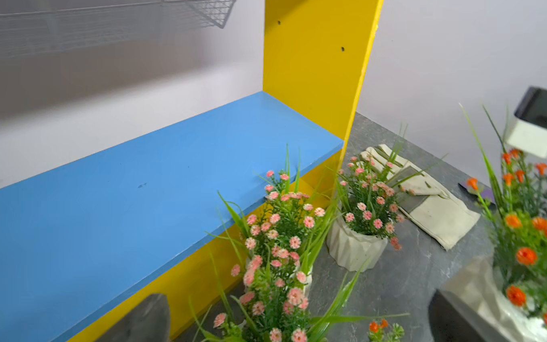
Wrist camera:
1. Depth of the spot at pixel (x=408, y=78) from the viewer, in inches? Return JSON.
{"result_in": 25.1}
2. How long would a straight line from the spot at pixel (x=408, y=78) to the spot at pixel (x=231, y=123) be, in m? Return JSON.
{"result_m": 0.470}
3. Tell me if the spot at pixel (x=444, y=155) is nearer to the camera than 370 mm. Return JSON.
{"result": false}
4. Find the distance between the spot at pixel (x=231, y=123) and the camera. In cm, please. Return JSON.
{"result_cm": 44.1}
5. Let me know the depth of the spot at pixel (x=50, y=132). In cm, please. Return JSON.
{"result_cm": 49.1}
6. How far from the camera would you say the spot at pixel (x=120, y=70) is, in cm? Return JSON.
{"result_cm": 50.9}
